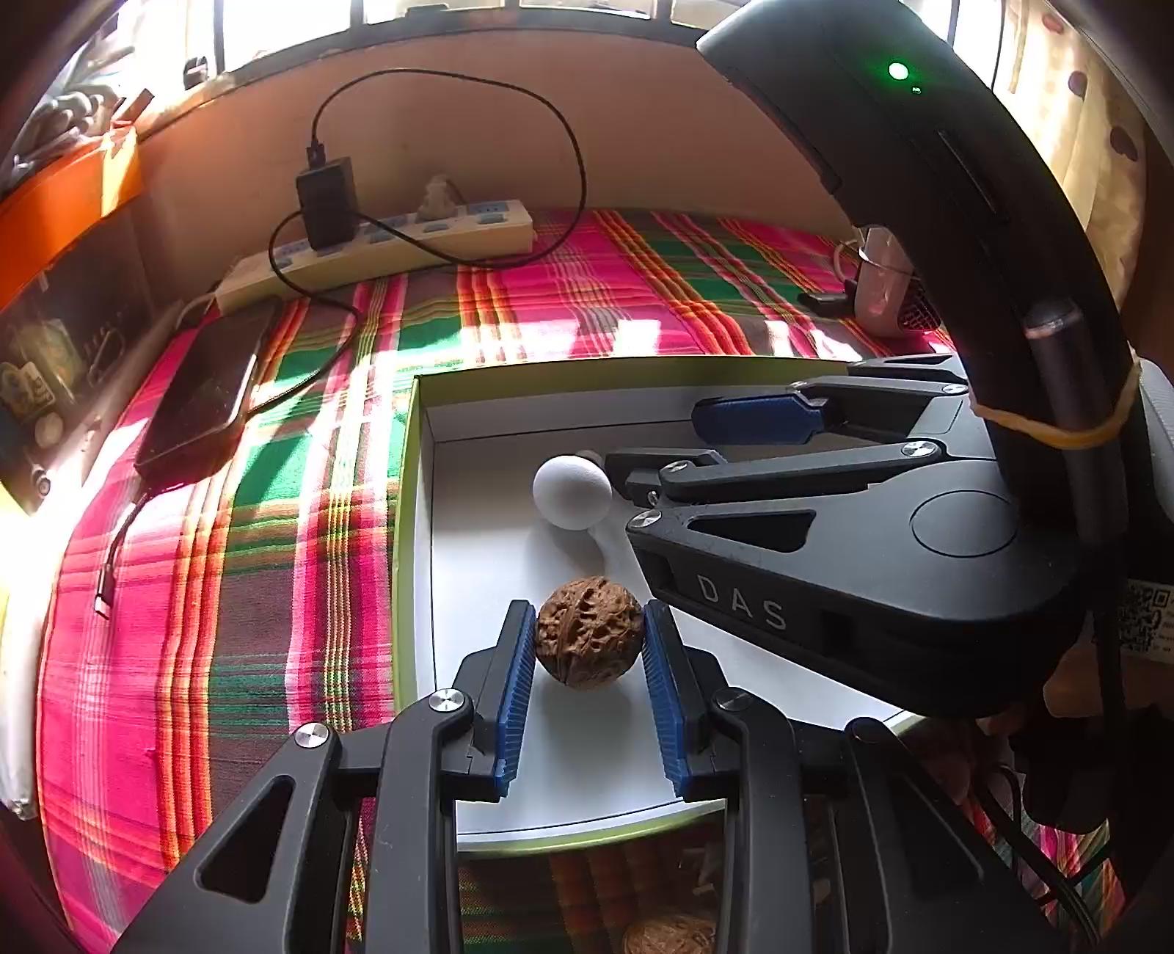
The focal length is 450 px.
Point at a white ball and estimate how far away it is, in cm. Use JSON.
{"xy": [572, 492], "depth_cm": 14.2}
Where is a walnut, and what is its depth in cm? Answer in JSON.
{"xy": [588, 637], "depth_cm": 10.8}
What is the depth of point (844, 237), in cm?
45.2
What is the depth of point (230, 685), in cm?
10.9
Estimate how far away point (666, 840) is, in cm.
9.8
